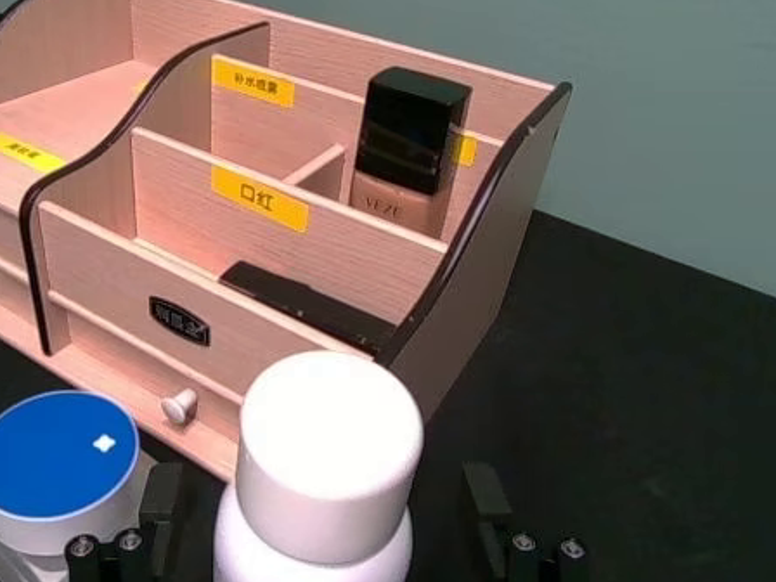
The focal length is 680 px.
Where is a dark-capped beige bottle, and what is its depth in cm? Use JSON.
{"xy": [416, 109], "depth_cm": 26.5}
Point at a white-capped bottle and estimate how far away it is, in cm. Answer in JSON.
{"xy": [312, 536], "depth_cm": 12.4}
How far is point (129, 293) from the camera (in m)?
0.275
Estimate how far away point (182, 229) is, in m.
0.325
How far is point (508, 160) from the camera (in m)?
0.252
